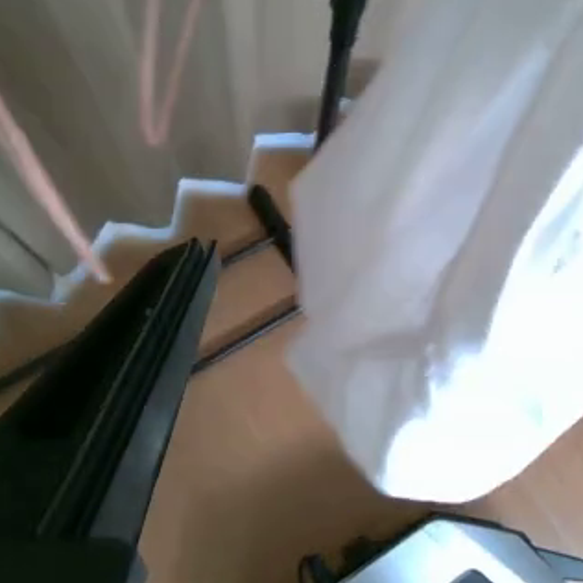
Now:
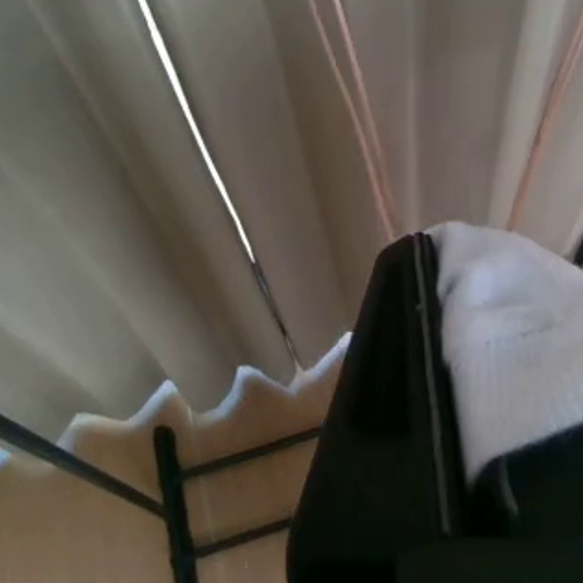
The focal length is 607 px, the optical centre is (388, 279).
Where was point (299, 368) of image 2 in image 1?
[58, 276]
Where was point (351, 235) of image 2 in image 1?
[61, 104]
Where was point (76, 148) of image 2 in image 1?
out of view
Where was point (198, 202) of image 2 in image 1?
out of view
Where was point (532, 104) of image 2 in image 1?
out of view
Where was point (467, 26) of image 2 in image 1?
out of view
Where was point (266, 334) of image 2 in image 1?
out of view
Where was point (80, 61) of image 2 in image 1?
out of view
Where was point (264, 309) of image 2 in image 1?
out of view
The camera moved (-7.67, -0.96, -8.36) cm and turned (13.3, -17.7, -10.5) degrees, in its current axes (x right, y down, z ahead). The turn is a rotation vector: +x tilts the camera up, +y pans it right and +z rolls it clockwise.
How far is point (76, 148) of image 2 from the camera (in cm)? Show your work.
In image 1: out of view, so can't triangulate
Estimated depth ≈ 71.0 cm
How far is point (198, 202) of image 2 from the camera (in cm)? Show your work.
In image 1: out of view, so can't triangulate
Estimated depth ≈ 83.2 cm
